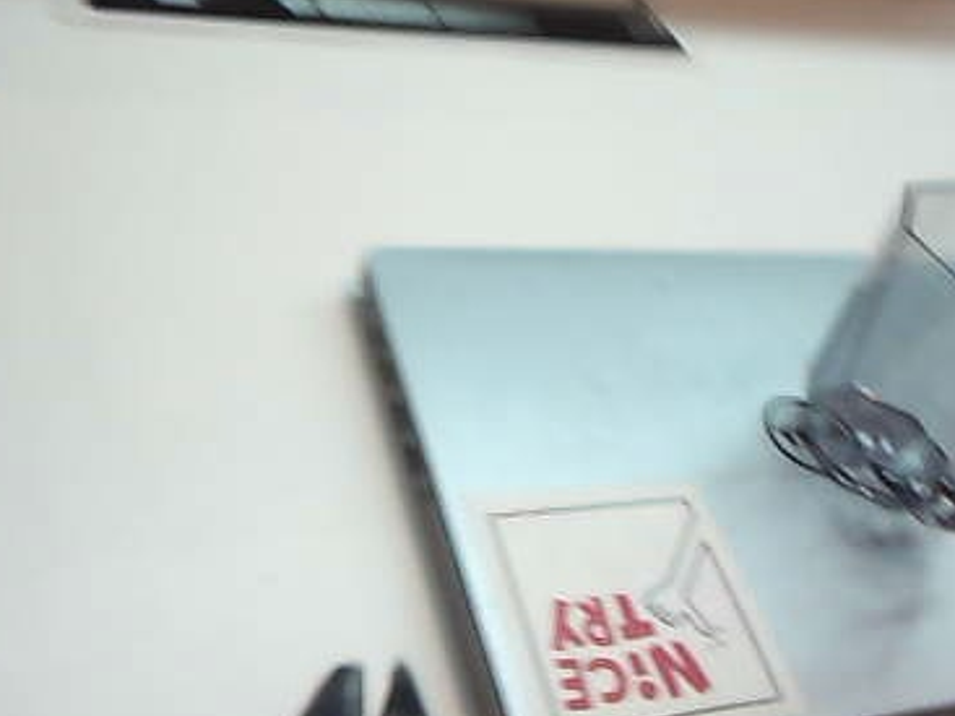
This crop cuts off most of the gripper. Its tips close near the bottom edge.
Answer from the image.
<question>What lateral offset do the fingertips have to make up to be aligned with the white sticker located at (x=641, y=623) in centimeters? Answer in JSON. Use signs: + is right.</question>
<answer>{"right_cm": 5.6}</answer>
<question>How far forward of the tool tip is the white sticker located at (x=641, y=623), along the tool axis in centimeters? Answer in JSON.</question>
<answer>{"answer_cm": 20.4}</answer>
